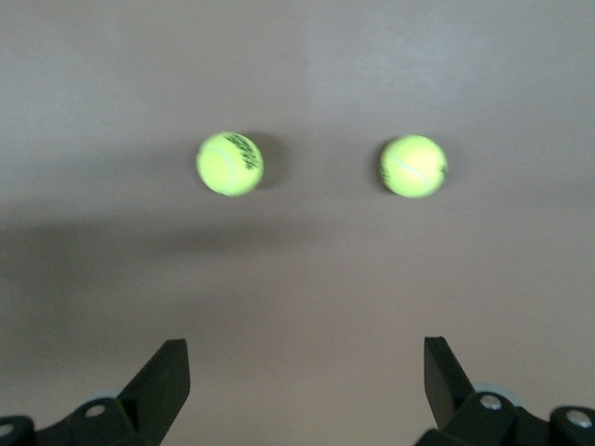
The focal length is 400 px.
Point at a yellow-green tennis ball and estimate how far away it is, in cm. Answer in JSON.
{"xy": [230, 162], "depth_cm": 40.9}
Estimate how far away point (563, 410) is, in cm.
10.0
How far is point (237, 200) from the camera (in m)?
0.484
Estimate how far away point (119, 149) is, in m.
0.468
